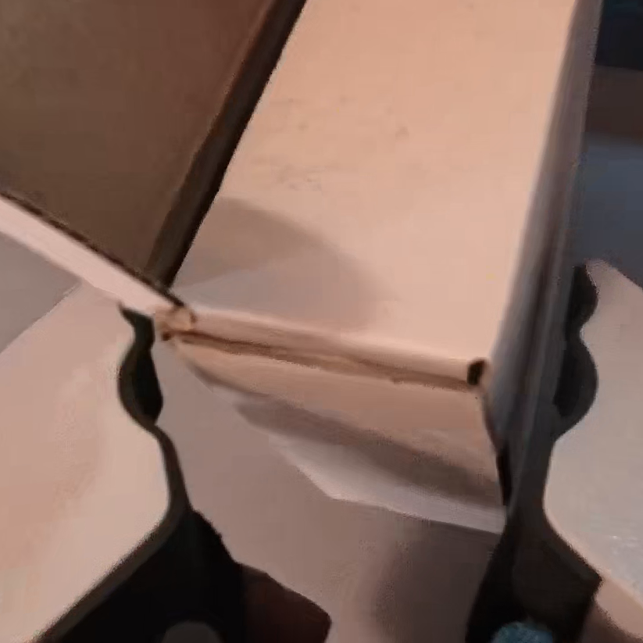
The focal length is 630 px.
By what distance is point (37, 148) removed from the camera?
0.085 m

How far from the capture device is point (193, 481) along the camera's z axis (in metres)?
0.199

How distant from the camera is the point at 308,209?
0.319 feet

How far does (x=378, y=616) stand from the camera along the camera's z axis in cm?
16.7

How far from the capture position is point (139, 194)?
0.315ft

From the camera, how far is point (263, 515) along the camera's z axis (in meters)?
0.188

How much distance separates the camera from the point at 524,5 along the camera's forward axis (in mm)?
107

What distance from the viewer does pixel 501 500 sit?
0.410 feet

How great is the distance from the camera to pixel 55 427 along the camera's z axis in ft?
0.284
